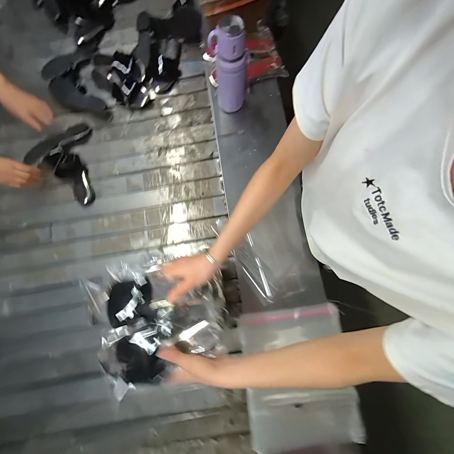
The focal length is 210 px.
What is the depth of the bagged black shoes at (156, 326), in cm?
39.7
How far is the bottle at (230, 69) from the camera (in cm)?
58.9
